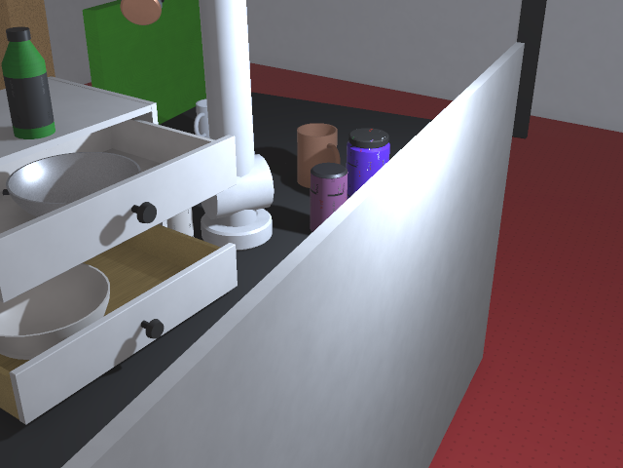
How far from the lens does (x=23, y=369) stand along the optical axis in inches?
35.37

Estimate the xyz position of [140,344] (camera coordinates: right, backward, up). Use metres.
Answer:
(-0.237, -1.057, -0.153)

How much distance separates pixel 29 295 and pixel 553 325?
1.701 meters

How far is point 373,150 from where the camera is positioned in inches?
55.23

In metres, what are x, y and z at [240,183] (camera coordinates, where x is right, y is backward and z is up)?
(-0.120, -1.301, 0.085)

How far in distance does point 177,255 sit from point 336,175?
0.305 m

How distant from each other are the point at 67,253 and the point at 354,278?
38.4cm

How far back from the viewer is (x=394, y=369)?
1.351 m

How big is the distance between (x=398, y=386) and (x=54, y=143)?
74.1cm

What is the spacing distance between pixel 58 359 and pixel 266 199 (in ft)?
1.668

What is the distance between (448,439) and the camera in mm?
1909

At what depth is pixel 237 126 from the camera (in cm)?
126.6

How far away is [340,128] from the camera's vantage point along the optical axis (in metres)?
1.902

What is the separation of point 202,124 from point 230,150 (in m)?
0.717

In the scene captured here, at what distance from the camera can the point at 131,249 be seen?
131.4 cm

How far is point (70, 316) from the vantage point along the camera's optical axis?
3.657 ft

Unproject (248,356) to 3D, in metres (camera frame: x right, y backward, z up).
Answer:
(-0.066, -0.802, -0.128)

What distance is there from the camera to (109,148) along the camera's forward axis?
1244 millimetres
